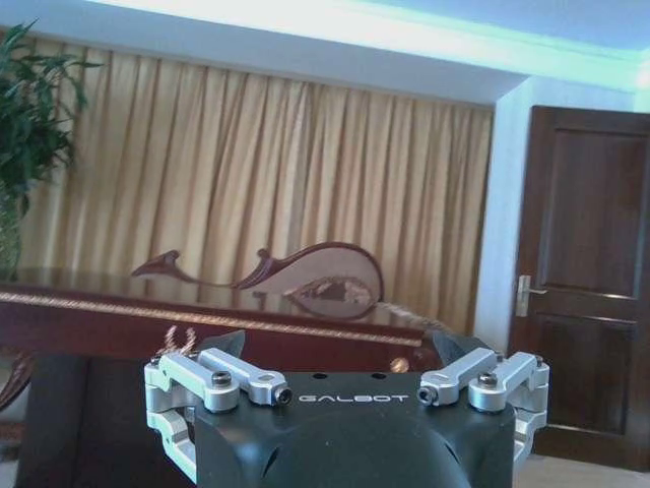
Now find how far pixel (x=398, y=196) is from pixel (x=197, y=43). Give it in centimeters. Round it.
Approximately 183 centimeters.

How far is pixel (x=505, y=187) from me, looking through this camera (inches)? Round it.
Approximately 103 inches.

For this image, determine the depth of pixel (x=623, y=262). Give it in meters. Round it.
Approximately 2.25 meters.

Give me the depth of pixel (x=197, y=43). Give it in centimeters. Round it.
Approximately 264 centimeters.

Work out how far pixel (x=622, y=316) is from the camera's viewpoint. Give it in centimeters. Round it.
Approximately 223 centimeters.

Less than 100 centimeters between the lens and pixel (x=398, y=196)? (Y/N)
N.

